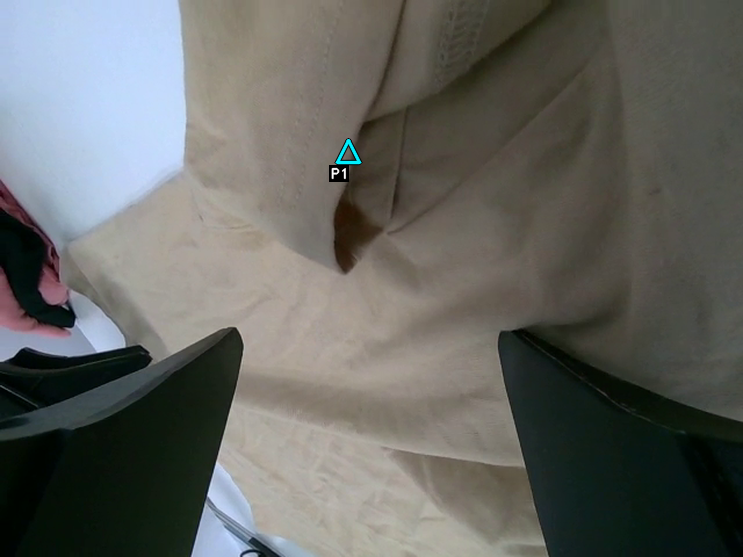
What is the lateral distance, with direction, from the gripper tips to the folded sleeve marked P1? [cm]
Left 0.5 cm
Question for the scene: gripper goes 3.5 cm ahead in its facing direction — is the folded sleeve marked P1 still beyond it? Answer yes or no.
No
